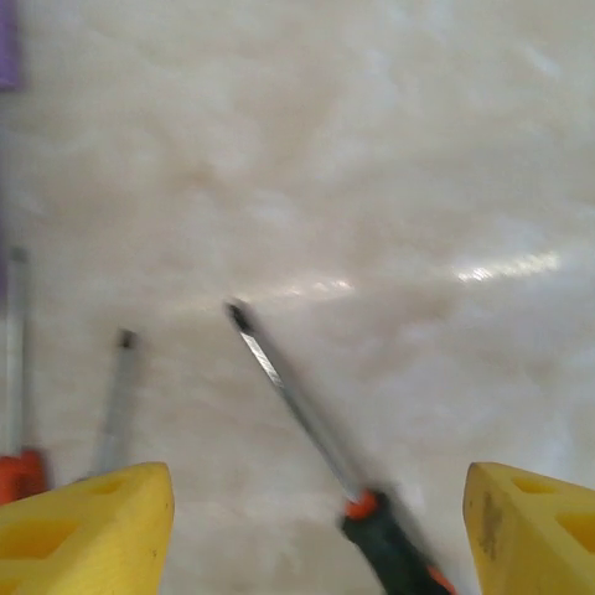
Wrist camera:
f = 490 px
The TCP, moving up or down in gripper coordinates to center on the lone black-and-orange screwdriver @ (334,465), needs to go 9 cm down.
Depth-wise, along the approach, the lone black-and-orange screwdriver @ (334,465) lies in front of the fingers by 10 cm.
